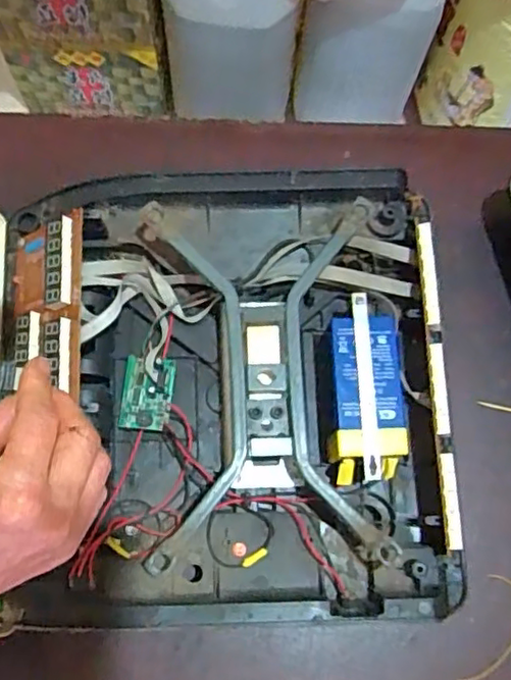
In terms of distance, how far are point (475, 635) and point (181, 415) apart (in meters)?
0.27

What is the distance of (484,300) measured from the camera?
54.5 cm

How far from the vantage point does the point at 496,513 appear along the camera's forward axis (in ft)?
1.59

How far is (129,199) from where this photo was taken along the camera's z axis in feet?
1.60

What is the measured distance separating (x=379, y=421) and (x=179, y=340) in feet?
0.53

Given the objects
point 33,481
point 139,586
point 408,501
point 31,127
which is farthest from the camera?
point 31,127

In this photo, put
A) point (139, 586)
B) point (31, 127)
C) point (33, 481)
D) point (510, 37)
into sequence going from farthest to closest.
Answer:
point (510, 37), point (31, 127), point (139, 586), point (33, 481)

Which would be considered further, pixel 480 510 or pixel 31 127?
pixel 31 127

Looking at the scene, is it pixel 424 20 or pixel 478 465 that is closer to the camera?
pixel 478 465

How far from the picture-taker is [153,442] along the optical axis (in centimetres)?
46.6

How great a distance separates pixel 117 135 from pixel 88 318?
0.19m

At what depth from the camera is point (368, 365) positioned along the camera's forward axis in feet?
1.47

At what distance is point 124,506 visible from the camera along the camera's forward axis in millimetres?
449

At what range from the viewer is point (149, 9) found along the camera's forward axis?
117.2cm

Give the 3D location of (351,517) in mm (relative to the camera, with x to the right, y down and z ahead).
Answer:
(64, 119, 416)

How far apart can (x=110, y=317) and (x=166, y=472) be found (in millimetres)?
119

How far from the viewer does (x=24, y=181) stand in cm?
52.3

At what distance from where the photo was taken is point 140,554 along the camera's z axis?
0.43m

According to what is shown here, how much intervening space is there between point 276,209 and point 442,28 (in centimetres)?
91.6

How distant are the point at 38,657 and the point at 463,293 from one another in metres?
0.45

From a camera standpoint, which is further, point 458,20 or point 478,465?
point 458,20

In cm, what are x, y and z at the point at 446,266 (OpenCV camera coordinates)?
(16.0, -5.9, 55.6)

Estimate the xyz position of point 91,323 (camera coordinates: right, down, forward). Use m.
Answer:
(-0.116, -0.010, 0.446)
